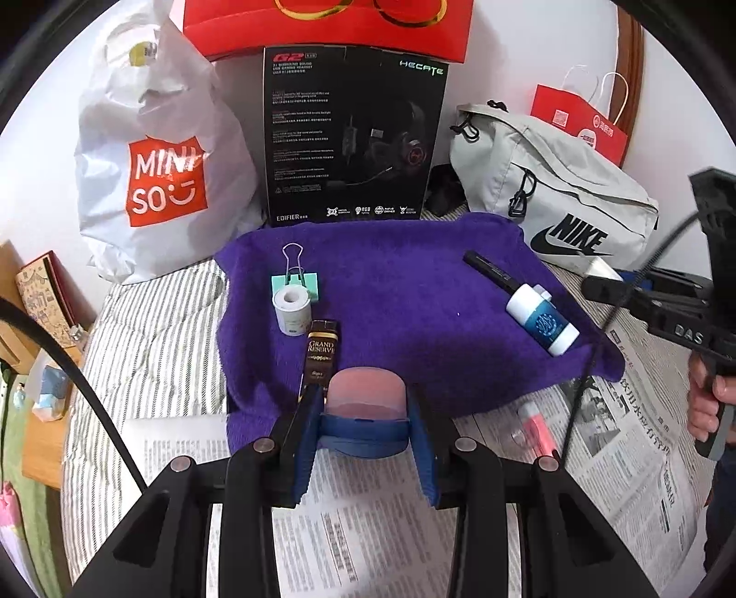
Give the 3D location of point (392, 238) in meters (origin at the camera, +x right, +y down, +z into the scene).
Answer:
(0.032, -0.090, 0.305)

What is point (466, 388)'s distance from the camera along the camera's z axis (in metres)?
0.205

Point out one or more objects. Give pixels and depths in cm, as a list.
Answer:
- black headset box [354, 138]: 27.6 cm
- black pen [488, 272]: 29.6 cm
- pink highlighter [534, 426]: 17.2 cm
- green binder clip [299, 278]: 24.4 cm
- purple towel [414, 295]: 27.0 cm
- blue label [543, 324]: 22.3 cm

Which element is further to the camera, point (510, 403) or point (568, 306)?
point (568, 306)

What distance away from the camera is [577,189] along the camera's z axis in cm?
28.2

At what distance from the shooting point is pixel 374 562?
121 millimetres

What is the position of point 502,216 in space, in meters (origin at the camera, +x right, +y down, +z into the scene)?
(0.183, -0.136, 0.324)

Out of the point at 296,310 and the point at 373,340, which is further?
the point at 373,340

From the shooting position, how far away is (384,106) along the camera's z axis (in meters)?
0.252

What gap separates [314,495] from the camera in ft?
0.490

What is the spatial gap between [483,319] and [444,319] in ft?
0.134

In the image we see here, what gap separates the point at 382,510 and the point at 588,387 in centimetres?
22.9

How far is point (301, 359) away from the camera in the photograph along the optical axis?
0.695 feet

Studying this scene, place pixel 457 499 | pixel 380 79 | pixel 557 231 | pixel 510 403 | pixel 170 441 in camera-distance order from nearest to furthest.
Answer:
pixel 457 499 < pixel 170 441 < pixel 510 403 < pixel 380 79 < pixel 557 231

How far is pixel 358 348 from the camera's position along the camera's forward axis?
0.729 ft

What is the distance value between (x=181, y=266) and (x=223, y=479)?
0.286m

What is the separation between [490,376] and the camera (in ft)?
0.696

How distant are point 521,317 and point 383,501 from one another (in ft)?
0.663
